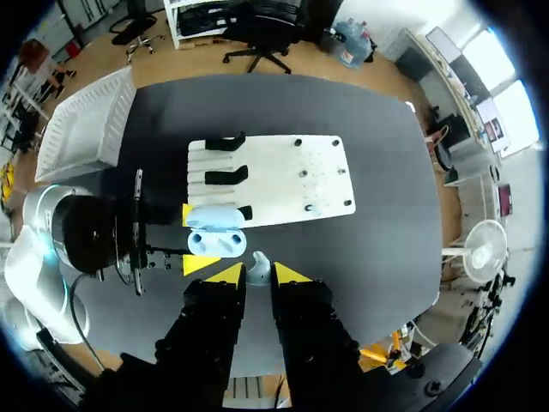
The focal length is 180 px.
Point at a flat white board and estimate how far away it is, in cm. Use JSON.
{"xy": [283, 172], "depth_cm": 31.0}
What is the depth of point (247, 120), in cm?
32.7
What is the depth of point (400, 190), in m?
0.345
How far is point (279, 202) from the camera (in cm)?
30.1
